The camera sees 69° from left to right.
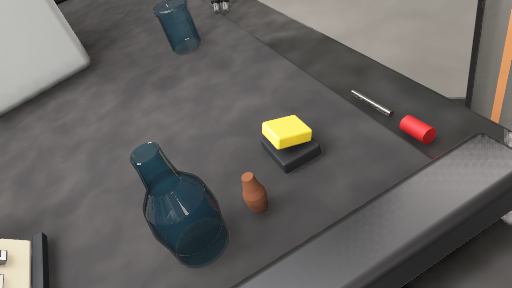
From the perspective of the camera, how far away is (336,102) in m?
0.495

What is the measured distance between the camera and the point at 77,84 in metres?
0.753

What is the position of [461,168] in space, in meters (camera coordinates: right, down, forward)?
(0.170, 0.020, 0.310)

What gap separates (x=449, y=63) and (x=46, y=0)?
1835mm

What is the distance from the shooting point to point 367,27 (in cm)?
237.7

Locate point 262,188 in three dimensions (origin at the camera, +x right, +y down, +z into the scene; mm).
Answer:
(7, 45, 380)

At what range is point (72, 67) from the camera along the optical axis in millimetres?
768

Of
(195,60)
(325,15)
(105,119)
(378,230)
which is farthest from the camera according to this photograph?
(325,15)

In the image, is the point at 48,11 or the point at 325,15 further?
the point at 325,15

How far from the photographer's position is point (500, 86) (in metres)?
0.957

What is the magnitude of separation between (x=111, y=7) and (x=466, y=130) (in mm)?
991

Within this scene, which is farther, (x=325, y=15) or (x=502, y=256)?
(x=325, y=15)

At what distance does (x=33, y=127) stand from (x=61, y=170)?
7.01 inches

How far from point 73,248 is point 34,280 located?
0.051 metres

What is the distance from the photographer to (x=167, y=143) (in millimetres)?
529

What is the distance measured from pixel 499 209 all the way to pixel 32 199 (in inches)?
21.65

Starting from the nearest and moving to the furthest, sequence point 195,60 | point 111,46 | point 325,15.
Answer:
1. point 195,60
2. point 111,46
3. point 325,15

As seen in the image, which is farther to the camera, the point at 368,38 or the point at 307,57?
the point at 368,38

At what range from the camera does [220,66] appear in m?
0.650

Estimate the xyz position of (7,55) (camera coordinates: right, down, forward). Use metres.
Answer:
(-0.458, -0.163, 0.691)

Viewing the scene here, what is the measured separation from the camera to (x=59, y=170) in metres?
0.552

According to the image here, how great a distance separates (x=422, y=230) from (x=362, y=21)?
94.63 inches

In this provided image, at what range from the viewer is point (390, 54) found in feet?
6.886
